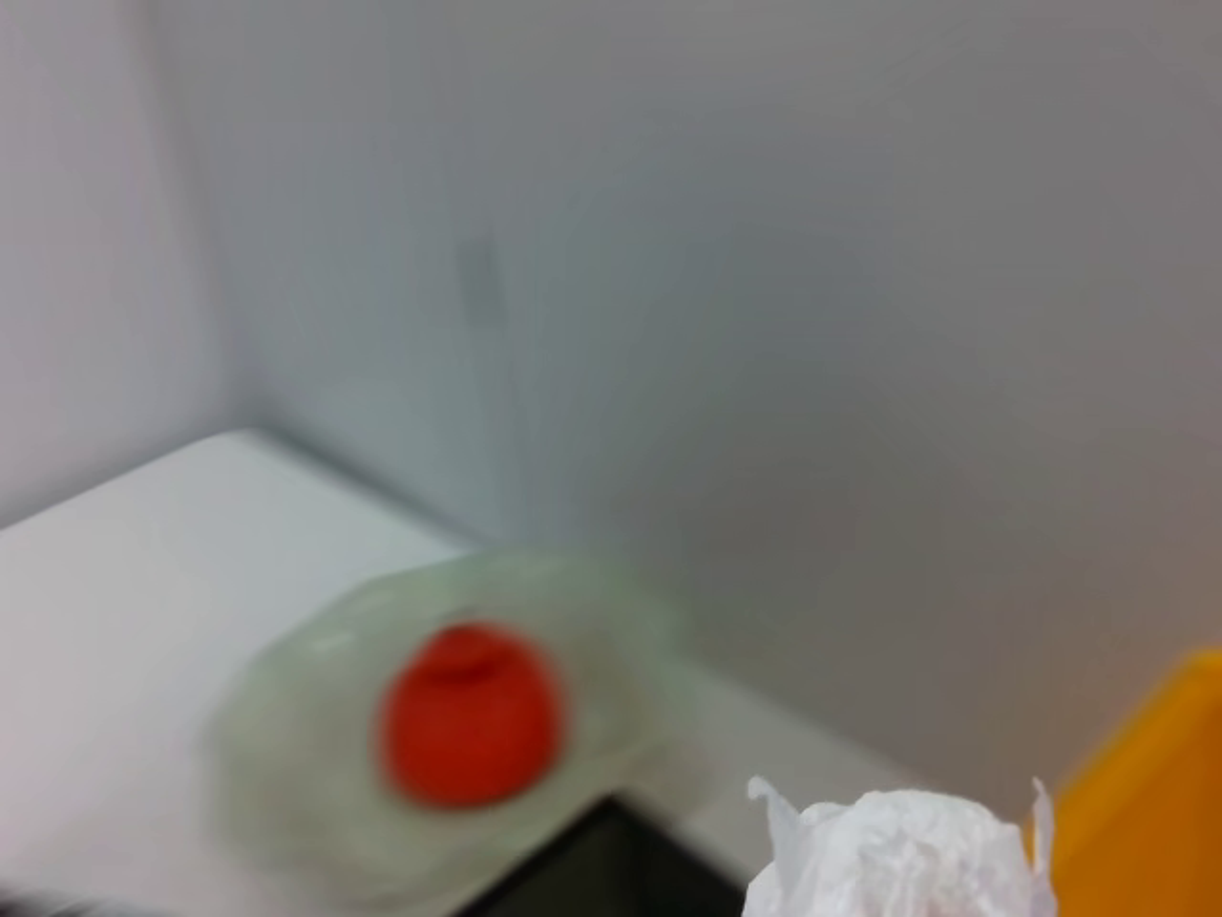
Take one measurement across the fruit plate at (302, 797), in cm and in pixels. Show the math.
Actual size ≈ 21.4 cm
Edge pixels: (245, 855), (646, 583)
Apparent size = √((646 − 245)² + (855 − 583)²) = 485 px
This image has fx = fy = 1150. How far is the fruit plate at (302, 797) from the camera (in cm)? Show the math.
Depth = focal length × actual size ÷ apparent size = 1150 × 21.4 ÷ 485 = 50.7 cm
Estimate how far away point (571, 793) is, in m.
0.515
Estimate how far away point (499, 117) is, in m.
0.491
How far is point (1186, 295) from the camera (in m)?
0.316
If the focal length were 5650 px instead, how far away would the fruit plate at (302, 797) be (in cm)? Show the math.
Depth = focal length × actual size ÷ apparent size = 5650 × 21.4 ÷ 485 = 249.3 cm
